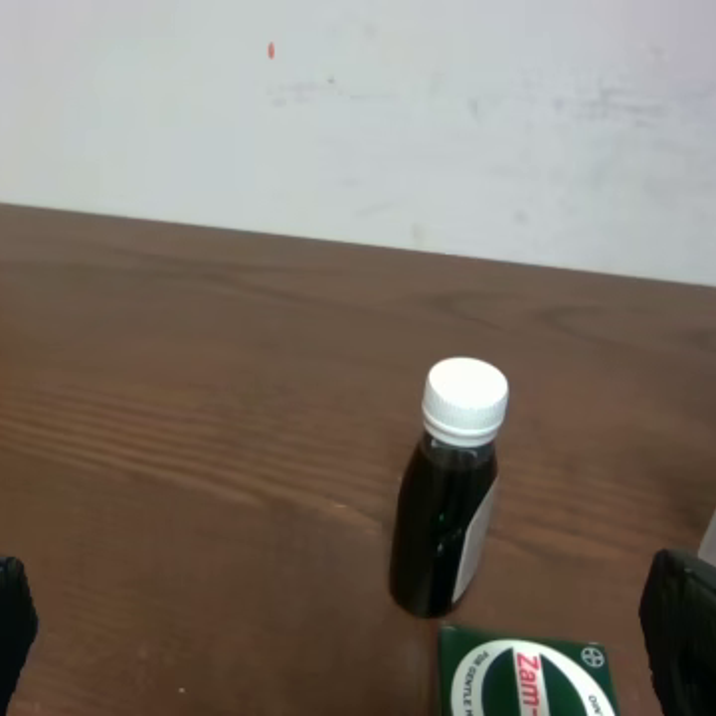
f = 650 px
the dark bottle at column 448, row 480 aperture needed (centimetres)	3
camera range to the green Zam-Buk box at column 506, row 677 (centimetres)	23
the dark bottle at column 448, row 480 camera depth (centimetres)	24
